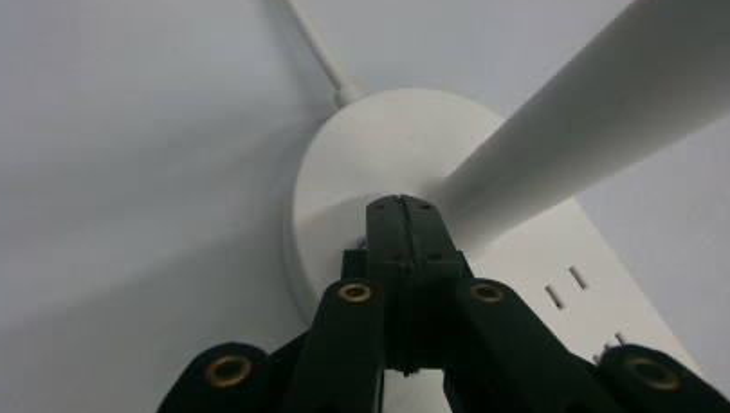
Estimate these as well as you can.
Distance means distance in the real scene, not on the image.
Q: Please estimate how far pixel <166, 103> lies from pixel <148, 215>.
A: 4.3 centimeters
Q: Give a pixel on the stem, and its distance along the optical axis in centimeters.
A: <592, 107>, 6.3 centimeters
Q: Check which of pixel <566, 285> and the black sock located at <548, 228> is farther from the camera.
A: I don't see any black sock in this image.
